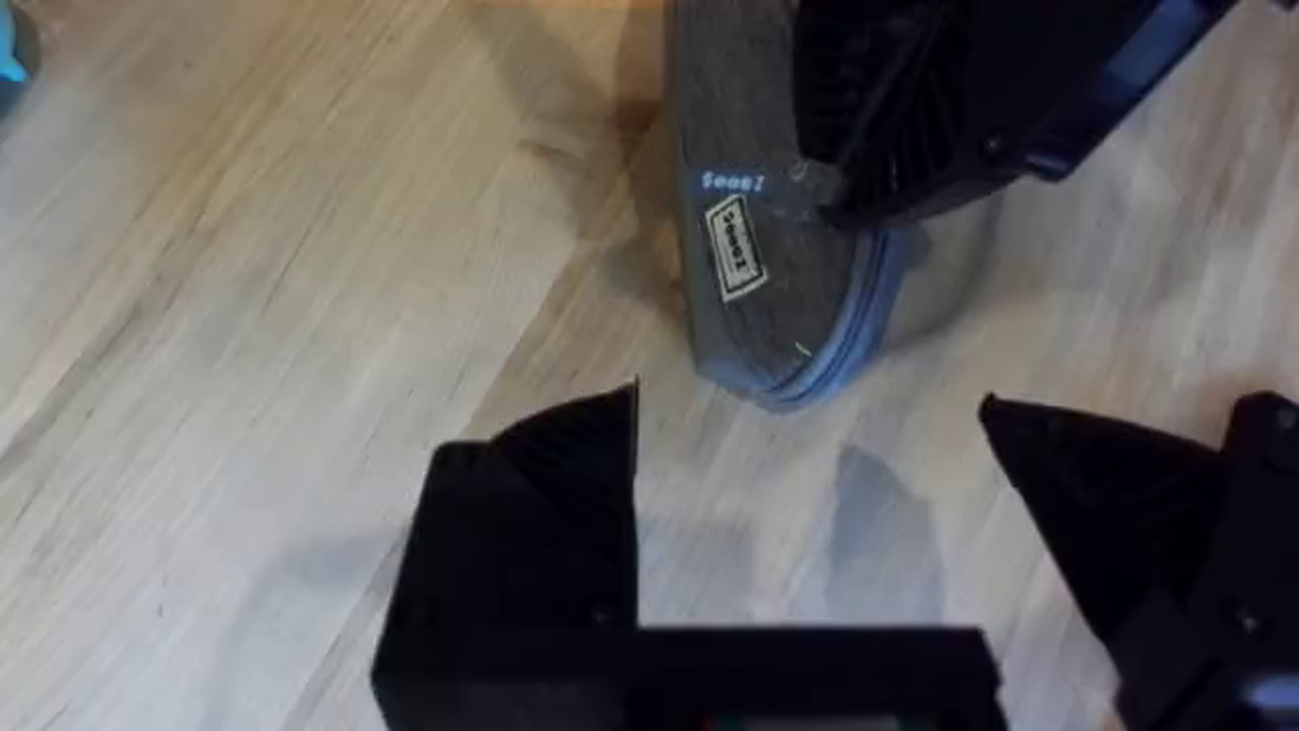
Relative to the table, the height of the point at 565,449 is 171mm.
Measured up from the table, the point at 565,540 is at 189mm.
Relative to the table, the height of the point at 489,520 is 185mm.
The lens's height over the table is 290mm.
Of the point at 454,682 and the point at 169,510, the point at 169,510 is lower.
